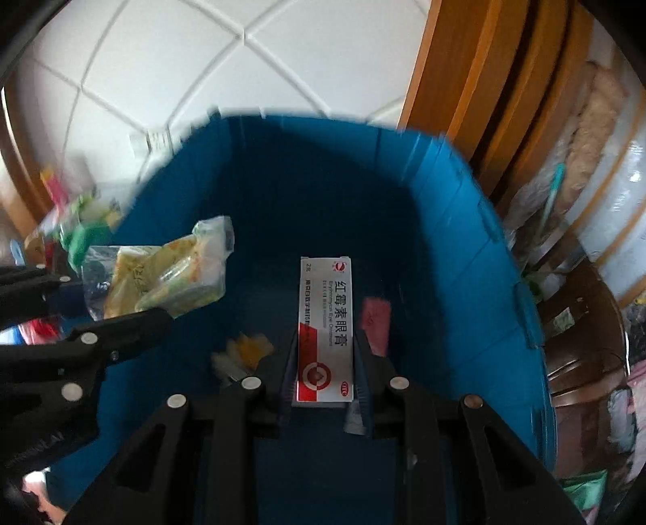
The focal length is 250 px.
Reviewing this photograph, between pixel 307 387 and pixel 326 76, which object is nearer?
pixel 307 387

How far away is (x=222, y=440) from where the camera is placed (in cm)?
5.0

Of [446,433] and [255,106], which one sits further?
[255,106]

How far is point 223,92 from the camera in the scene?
1.695ft

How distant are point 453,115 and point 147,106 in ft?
2.98

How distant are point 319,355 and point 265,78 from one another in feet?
2.28

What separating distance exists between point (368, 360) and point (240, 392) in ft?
0.16

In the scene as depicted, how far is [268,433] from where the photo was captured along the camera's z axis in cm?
6.3

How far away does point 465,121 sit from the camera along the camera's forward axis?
1.467 feet

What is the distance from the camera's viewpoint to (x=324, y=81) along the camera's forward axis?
50.8 centimetres

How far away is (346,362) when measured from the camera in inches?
4.27

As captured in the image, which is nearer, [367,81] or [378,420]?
[378,420]

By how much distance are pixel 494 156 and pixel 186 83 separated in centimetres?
92.8

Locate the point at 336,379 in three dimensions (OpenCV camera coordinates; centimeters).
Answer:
(0.7, 4.8, 10.6)

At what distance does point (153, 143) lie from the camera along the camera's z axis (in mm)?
623

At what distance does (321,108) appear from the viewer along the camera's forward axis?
1.883 feet

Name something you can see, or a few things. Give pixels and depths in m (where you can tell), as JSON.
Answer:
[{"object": "blue bin", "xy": [464, 226]}, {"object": "white-and-red ointment box", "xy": [325, 331], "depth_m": 0.116}]

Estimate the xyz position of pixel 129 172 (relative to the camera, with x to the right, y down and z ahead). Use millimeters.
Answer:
(-709, -378, 658)
